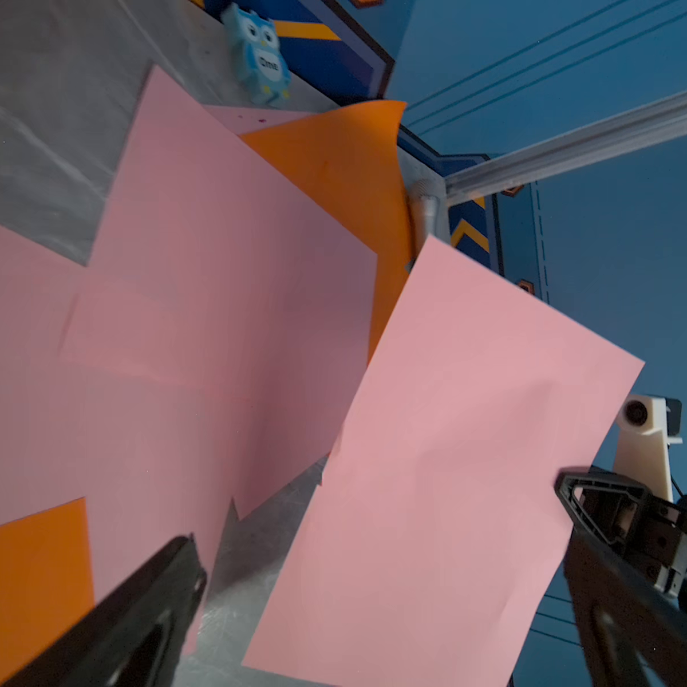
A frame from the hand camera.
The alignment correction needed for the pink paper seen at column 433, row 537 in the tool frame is 3.5 cm right and 15.8 cm down.
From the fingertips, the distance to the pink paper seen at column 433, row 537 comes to 20.4 cm.
